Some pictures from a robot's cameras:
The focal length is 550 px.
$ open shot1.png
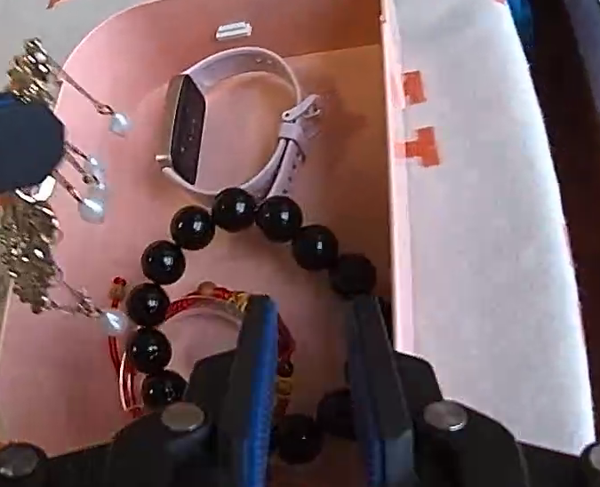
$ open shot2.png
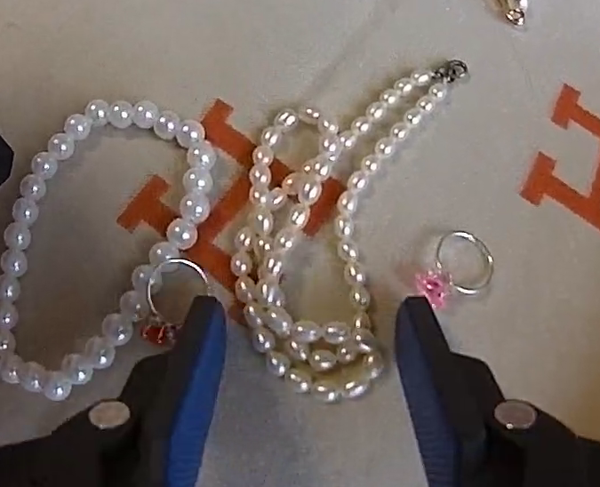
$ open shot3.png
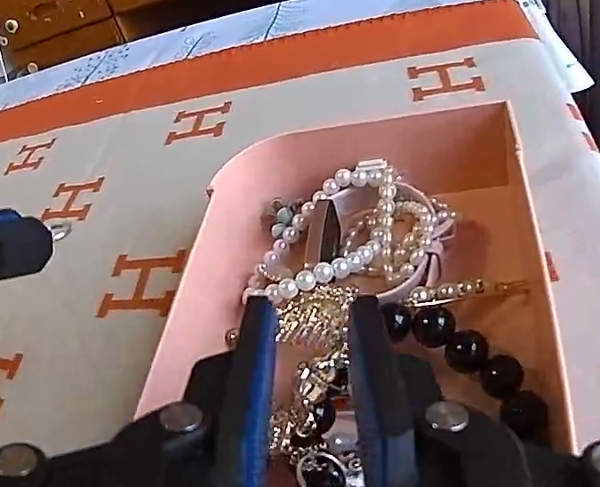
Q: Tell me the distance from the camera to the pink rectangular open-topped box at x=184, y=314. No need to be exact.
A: 194 millimetres
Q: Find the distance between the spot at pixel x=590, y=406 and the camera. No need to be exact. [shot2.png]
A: 123 millimetres
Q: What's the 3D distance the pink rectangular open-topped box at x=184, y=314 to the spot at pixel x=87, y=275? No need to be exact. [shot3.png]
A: 126 millimetres
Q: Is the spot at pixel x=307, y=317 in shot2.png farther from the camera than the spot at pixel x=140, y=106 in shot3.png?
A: nope
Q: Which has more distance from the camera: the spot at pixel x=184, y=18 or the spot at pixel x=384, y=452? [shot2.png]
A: the spot at pixel x=184, y=18
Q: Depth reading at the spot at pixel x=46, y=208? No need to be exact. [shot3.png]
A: 358 millimetres
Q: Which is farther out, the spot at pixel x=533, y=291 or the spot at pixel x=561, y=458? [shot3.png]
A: the spot at pixel x=533, y=291
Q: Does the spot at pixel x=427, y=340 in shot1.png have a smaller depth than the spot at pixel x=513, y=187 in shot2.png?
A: nope
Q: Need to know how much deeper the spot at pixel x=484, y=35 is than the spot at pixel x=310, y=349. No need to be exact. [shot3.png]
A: 149 millimetres
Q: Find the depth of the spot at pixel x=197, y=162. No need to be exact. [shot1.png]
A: 214 millimetres
